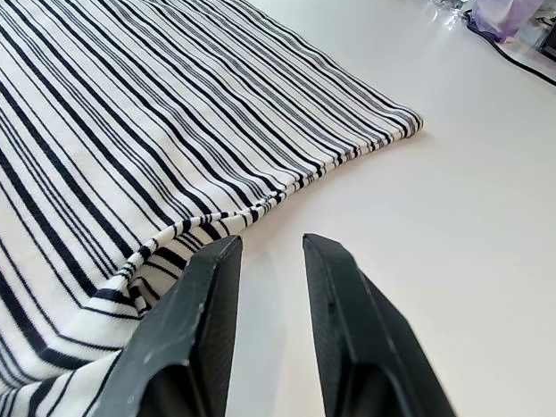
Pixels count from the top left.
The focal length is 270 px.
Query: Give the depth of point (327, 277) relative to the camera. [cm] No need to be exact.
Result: 7
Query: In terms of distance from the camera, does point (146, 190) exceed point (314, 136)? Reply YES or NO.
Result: NO
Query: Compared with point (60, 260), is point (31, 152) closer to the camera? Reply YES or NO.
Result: NO
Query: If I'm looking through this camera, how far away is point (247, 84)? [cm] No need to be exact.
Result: 21
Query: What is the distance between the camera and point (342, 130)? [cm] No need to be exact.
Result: 20
